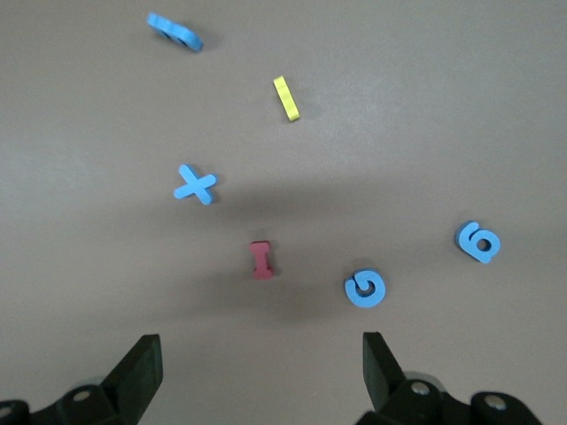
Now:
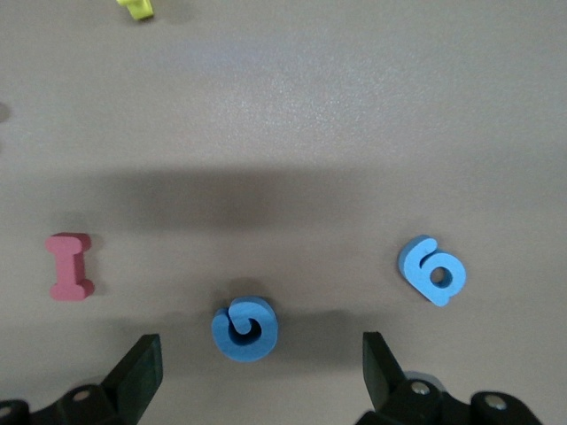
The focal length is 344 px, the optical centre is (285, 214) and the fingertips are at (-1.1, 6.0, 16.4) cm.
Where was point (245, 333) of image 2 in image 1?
[366, 289]
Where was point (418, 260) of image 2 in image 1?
[468, 236]
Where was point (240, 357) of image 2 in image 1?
[364, 304]
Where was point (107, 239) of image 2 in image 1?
[280, 242]
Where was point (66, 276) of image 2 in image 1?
[261, 265]
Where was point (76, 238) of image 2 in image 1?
[265, 243]
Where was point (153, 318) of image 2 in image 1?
[309, 286]
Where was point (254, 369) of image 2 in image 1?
[373, 311]
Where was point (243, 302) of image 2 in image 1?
[362, 271]
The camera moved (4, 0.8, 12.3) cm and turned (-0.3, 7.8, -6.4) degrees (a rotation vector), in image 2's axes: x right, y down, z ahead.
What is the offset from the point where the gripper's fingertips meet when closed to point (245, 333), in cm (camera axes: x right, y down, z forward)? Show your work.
Match in image 1: (366, 289)
Lens distortion: small
With the camera's turn undone = (366, 289) rotated by (0.3, -7.8, 6.4) degrees = (309, 291)
Parallax in x = 309 - 245 = 64 px
Pixels from centre = 309 - 285 = 24 px
Depth = (focal length × move right - pixels from centre × move ahead) / parallax = (344 × 4 - 24 × 12.3) / 64 = (1376 - 295.2) / 64 = 1080.8 / 64 = 16.9 cm
Right of the camera = (x - centre x) × depth / focal length = (245 - 285) × 16.9 / 344 = -2.0 cm
Down from the camera = (y - centre y) × depth / focal length = (333 - 214) × 16.9 / 344 = 5.8 cm
Offset = (right, down, depth) - fingertips = (-2.0, 5.8, 16.9) - (-1.1, 6.0, 16.4) = (-0.9, -0.2, 0.5) cm
If I closed now, would that point be between the fingertips? maybe
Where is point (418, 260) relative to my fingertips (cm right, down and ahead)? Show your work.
Match in image 1: (468, 236)
Lens distortion: small, but the shift is too small to rely on once the turn is undone
Depth ≈ 16.3 cm
Right of the camera = (x - centre x) × depth / focal length = (418 - 285) × 16.3 / 344 = 6.3 cm
Down from the camera = (y - centre y) × depth / focal length = (260 - 214) × 16.3 / 344 = 2.2 cm
Offset = (right, down, depth) - fingertips = (6.3, 2.2, 16.3) - (-1.1, 6.0, 16.4) = (7.4, -3.8, -0.1) cm
If I closed now, would that point be between the fingertips? no
